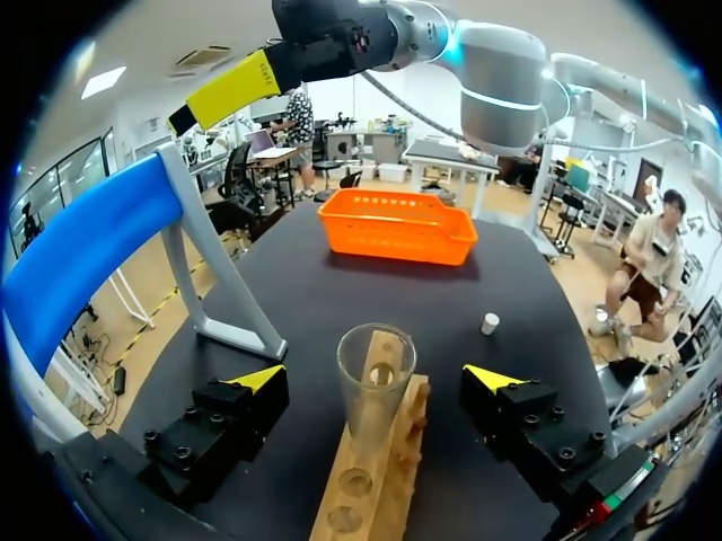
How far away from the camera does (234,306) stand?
35.1 cm

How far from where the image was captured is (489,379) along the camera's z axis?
8.3 cm

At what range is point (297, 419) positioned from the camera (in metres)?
0.22

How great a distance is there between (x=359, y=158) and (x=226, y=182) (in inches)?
112.59

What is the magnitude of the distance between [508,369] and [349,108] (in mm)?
5437

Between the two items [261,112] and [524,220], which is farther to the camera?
[261,112]

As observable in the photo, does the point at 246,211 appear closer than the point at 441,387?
No

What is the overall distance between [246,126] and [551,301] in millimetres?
3354

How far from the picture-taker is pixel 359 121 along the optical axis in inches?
166.85

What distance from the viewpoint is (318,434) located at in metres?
0.21

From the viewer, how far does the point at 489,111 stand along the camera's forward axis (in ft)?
0.62

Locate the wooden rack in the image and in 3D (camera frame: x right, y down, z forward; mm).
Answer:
(378, 472), at (4, 126, 121)

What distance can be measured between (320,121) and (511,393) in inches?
218.83

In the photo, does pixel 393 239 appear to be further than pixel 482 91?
Yes

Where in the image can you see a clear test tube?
(376, 389)

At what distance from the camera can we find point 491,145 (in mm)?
229

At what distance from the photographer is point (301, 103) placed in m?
1.92

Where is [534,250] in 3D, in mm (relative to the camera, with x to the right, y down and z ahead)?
(414, -81, 512)

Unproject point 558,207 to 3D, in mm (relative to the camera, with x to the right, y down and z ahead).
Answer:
(3445, -1378, 3292)
